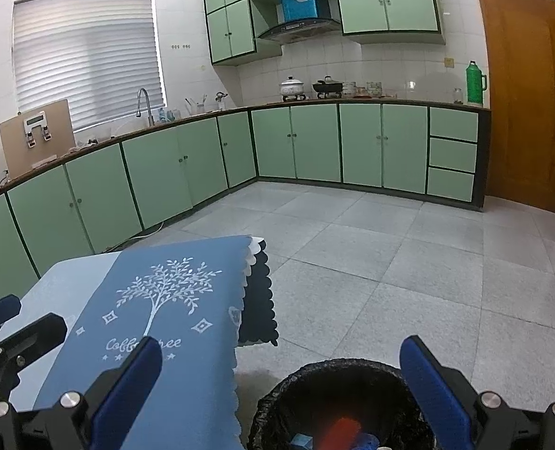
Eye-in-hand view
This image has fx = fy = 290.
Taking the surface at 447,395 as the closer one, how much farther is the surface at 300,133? 2.43 meters.
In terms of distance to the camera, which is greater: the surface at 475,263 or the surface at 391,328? The surface at 475,263.
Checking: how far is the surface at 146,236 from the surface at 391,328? 1.83 meters.
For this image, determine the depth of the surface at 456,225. 1.66 meters.
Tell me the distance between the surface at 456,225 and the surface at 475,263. 0.47 meters.
